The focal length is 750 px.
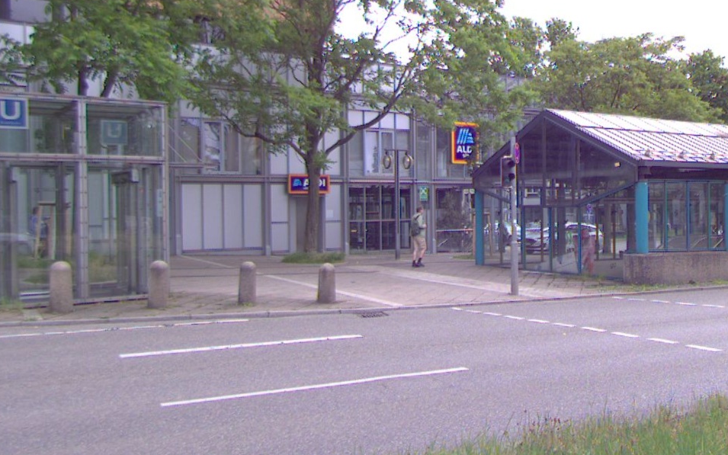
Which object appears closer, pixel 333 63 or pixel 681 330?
pixel 681 330

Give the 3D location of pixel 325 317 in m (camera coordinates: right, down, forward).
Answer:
(-0.58, 1.37, 12.24)

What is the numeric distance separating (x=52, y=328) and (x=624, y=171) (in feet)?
42.8

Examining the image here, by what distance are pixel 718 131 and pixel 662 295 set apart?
1063 centimetres

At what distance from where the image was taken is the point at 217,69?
1014 inches

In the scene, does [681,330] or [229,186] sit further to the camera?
[229,186]

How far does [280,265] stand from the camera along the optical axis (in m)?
22.0

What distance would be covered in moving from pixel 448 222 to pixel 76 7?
957 inches

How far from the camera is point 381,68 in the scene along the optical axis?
28630 millimetres

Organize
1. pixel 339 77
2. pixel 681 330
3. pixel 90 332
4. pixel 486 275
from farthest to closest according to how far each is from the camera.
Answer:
pixel 339 77, pixel 486 275, pixel 90 332, pixel 681 330

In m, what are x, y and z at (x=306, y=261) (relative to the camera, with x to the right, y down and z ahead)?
(-1.69, 0.99, 23.58)

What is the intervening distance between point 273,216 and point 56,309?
17.8 m

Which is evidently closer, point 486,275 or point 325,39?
point 486,275

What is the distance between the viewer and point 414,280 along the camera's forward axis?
18.0 m

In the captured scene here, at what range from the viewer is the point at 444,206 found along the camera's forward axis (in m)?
38.9

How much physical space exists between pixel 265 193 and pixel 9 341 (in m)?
20.3

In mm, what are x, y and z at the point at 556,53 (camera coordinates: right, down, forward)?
(7785, -6783, 29514)

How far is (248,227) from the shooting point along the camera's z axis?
99.7 ft

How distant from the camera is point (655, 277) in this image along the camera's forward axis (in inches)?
690

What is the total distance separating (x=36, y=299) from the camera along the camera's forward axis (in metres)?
13.8

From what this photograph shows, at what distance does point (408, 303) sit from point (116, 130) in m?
7.42

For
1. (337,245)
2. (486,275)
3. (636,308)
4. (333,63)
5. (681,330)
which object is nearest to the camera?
(681,330)

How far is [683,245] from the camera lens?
18.6 metres
